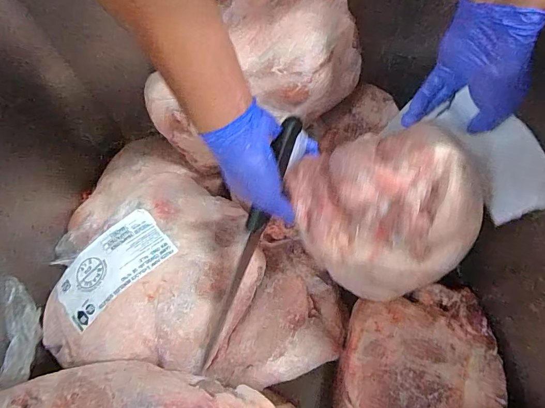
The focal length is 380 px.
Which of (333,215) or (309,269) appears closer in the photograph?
(333,215)

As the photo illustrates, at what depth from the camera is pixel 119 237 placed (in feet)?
1.658

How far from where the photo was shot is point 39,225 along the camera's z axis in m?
0.605

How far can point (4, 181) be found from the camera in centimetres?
54.8

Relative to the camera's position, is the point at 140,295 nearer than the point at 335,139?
Yes

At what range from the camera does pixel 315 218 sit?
0.424m

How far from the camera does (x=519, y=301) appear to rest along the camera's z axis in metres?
0.471

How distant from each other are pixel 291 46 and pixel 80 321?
42.7 cm

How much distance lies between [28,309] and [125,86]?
424 mm

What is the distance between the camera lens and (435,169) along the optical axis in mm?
370

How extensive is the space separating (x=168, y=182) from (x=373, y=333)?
14.46 inches

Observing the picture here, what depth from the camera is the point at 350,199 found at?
1.259 feet

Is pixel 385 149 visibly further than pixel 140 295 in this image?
No

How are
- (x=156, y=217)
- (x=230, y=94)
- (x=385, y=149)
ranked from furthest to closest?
1. (x=156, y=217)
2. (x=385, y=149)
3. (x=230, y=94)

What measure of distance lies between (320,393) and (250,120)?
484 millimetres

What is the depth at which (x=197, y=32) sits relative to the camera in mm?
310

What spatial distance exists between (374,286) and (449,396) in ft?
0.593

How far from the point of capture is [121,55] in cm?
70.0

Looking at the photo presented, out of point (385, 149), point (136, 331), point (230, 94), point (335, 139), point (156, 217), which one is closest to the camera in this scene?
point (230, 94)

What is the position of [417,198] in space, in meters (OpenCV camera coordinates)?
(0.140, -0.005, 0.368)

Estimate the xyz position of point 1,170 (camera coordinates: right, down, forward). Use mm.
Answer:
(-386, -47, 542)

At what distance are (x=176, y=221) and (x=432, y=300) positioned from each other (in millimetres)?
384

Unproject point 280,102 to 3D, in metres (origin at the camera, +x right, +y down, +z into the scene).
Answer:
(0.010, -0.133, 0.495)
